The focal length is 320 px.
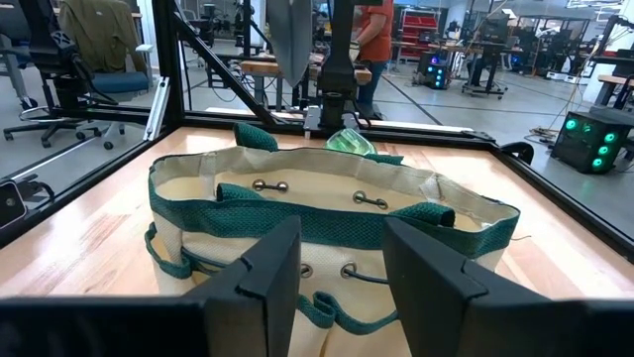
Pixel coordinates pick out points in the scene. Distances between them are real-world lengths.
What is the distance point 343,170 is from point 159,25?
60.4cm

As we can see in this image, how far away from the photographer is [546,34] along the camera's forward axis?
4.469m

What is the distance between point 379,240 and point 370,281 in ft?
0.070

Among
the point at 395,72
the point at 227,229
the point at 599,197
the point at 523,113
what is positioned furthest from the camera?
the point at 395,72

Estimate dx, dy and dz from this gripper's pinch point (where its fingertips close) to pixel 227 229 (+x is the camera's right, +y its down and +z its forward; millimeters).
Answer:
(-56, 8, 57)

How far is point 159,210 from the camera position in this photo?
0.171m

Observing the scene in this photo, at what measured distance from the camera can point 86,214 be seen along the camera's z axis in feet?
1.307

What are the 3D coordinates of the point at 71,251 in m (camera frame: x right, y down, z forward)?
(-0.256, 0.078, 0.336)

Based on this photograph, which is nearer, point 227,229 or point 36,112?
point 227,229

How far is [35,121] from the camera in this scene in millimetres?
2863

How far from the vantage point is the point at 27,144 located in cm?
262.3

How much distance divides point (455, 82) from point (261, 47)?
410.7cm

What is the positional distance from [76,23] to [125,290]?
294.9cm

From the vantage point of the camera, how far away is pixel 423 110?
12.517 ft

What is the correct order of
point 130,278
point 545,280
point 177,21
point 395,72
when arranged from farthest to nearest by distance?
1. point 395,72
2. point 177,21
3. point 545,280
4. point 130,278

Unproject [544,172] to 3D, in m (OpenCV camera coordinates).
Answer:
(2.004, -0.049, 2.797)

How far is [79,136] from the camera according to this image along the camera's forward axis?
2.812 meters

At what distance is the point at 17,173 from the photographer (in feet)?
7.100

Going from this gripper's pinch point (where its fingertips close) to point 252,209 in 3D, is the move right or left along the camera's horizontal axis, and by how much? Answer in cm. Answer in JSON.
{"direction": "left", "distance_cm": 4.3}

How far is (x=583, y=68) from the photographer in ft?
11.178

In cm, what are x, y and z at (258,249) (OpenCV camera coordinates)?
(-1.4, 1.7, 7.9)

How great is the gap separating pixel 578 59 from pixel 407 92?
2297mm

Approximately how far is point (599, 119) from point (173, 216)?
3636mm

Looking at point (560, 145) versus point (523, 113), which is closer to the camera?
point (560, 145)

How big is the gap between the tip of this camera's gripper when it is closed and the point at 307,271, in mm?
68

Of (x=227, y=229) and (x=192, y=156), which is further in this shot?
(x=192, y=156)

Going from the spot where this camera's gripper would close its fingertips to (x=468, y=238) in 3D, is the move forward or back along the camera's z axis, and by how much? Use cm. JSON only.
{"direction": "forward", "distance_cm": 5.4}
